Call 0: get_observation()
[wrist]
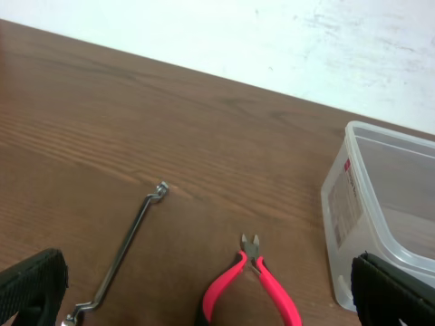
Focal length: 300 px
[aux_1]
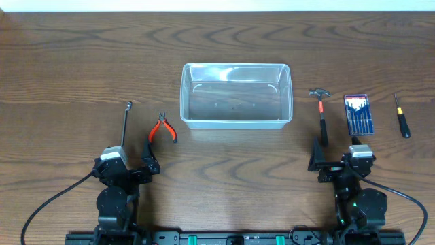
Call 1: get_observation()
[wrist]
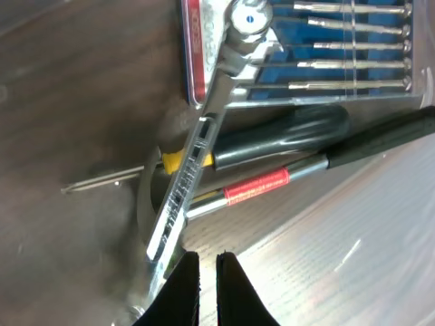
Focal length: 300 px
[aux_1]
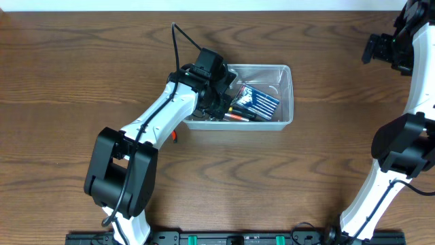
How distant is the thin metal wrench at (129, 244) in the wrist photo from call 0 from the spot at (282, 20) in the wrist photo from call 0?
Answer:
44.0 cm.
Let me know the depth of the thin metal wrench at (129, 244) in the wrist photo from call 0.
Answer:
26.9 cm.
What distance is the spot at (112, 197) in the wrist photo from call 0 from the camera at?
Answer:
30.6 cm.
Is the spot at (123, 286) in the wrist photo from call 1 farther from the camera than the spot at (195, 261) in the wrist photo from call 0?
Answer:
No.
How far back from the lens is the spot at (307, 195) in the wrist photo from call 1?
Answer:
17.7 cm.
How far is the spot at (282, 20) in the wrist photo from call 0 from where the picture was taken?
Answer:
50.3 cm.
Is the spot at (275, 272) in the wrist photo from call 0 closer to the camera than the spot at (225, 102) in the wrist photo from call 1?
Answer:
No.
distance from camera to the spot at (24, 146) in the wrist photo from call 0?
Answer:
33.5 cm.
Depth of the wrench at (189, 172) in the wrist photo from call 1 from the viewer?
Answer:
13.5 cm.
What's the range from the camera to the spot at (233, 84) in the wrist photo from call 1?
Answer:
13.8 cm.
